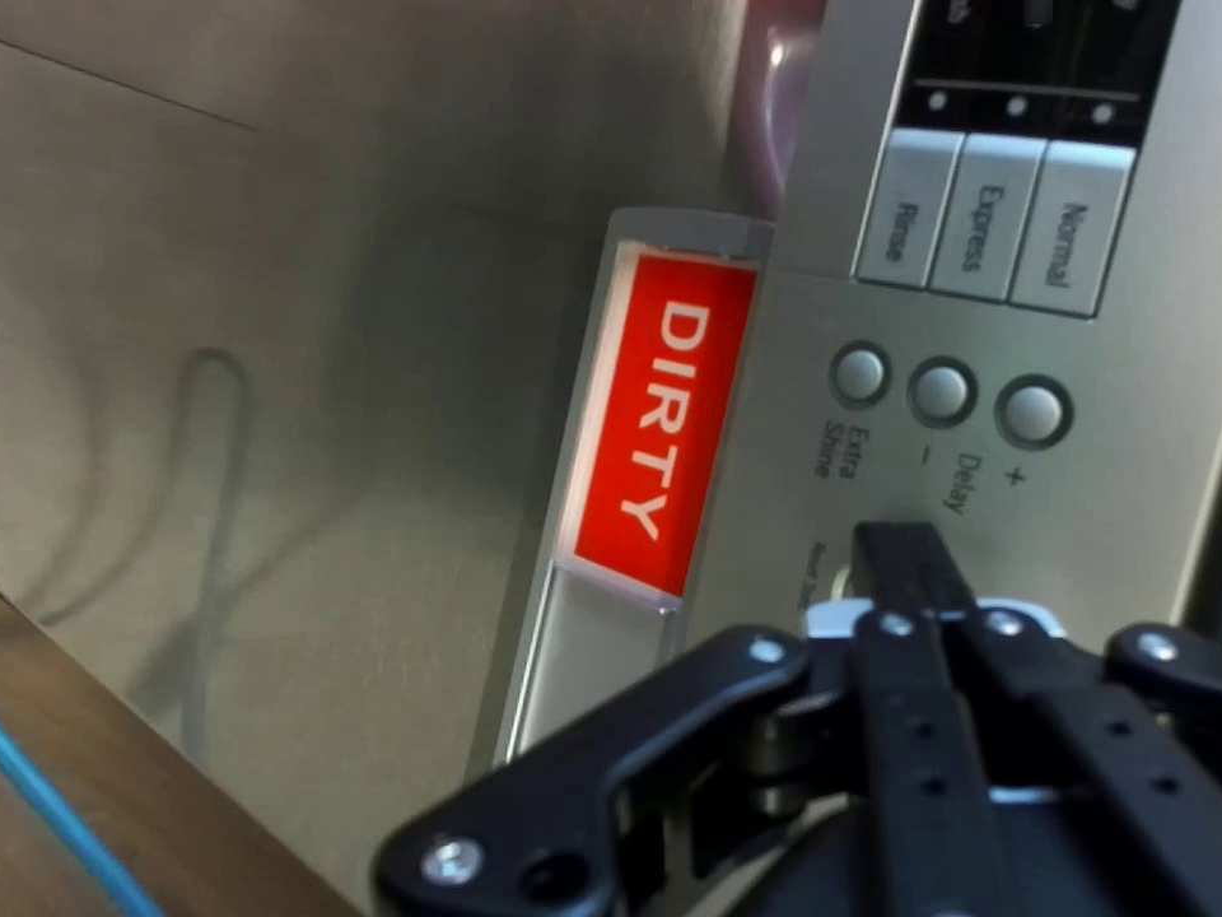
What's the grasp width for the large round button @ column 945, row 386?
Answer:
Something like 0.012 m.
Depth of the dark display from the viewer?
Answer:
Close to 0.171 m.
